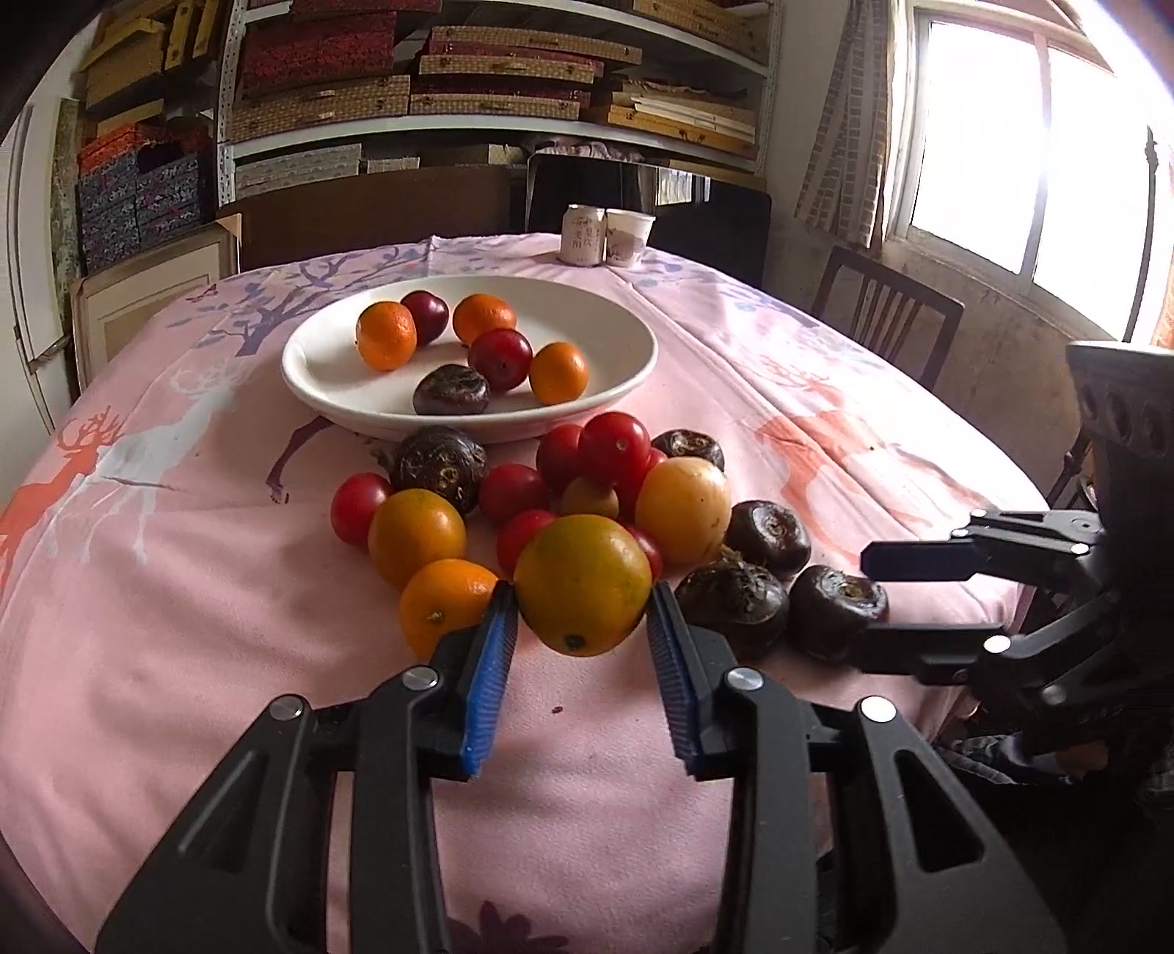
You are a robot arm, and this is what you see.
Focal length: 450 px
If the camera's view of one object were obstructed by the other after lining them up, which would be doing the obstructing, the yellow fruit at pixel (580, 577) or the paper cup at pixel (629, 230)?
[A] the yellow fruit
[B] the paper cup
A
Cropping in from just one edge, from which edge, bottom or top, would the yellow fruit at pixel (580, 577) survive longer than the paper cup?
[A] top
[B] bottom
A
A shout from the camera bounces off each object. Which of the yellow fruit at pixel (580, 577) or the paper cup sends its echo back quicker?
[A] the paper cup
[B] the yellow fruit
B
